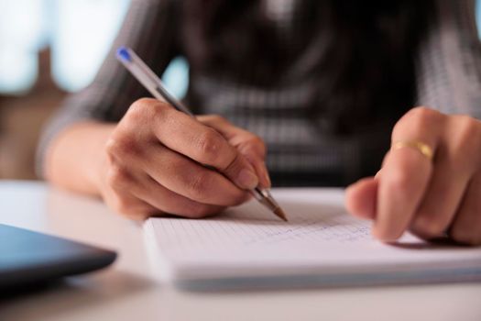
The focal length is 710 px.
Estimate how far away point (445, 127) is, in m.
0.334
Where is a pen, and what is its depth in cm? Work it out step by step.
Location: (171, 100)
Opposite edges: (118, 49), (287, 219)
Apparent span = sqrt((287 - 118)^2 + (219 - 49)^2) = 240 px
Physical span: about 14.0 cm
Distance from the camera = focal length * physical span / apparent span = 710 * 14.0 / 240 = 41.4 cm
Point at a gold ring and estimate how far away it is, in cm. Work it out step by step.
Location: (415, 146)
Opposite edges: (394, 143), (432, 152)
Apparent span = sqrt((432 - 394)^2 + (152 - 143)^2) = 39 px
Physical span: about 1.8 cm
Distance from the camera = focal length * physical span / apparent span = 710 * 1.8 / 39 = 32.8 cm
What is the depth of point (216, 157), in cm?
37.2
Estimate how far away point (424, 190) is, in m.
0.316
